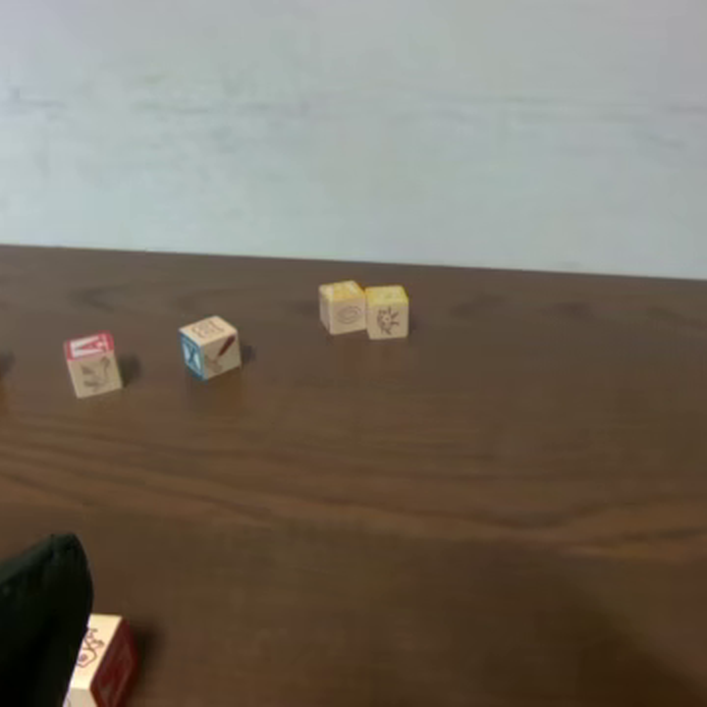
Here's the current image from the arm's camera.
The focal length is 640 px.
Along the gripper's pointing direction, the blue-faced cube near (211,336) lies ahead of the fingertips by 318mm.
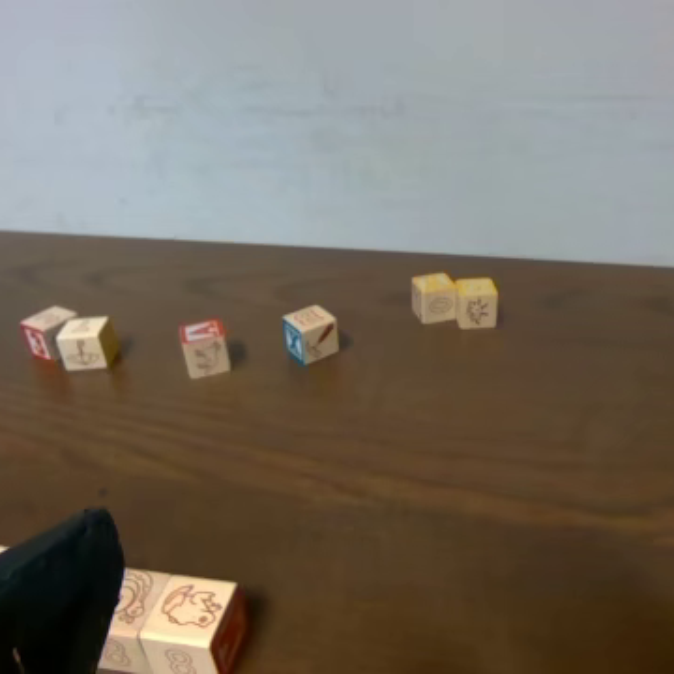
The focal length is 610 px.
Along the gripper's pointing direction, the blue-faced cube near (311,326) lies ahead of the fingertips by 322mm.
